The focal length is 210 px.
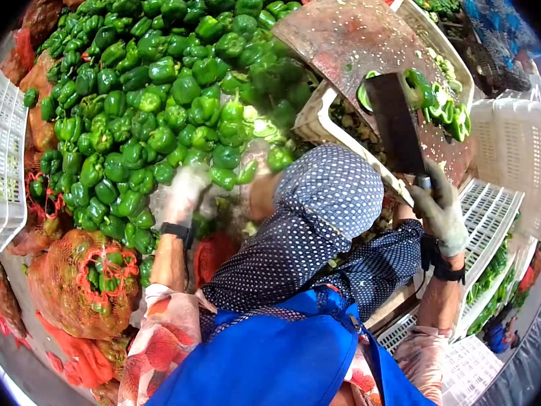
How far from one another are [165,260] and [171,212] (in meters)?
0.09

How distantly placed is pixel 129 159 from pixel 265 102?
395mm

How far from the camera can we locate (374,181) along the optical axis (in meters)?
0.22

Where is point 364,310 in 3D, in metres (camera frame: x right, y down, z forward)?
(0.222, 0.251, 0.407)

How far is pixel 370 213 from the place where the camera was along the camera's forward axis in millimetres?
220

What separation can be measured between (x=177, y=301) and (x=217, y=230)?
0.37m

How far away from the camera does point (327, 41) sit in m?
0.26

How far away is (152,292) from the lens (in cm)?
29.8

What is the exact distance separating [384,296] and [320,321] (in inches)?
12.89

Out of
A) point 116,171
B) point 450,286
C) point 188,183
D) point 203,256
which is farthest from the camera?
point 203,256

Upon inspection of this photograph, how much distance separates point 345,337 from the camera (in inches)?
7.20

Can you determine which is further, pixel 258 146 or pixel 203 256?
pixel 203 256

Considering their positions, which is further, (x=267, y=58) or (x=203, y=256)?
(x=203, y=256)

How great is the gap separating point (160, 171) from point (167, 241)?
26.0cm

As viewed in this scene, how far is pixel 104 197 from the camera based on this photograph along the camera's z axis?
45.8 cm

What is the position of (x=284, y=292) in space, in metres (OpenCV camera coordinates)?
(0.021, 0.131, 0.288)

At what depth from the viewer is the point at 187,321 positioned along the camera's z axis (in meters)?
0.22

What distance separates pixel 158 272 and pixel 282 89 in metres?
0.52

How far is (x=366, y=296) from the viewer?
1.357ft

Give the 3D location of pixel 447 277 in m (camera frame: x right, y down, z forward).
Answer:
(0.270, 0.111, 0.215)

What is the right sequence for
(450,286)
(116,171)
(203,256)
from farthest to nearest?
(203,256)
(116,171)
(450,286)

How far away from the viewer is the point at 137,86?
446mm

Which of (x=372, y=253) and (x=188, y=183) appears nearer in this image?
(x=188, y=183)
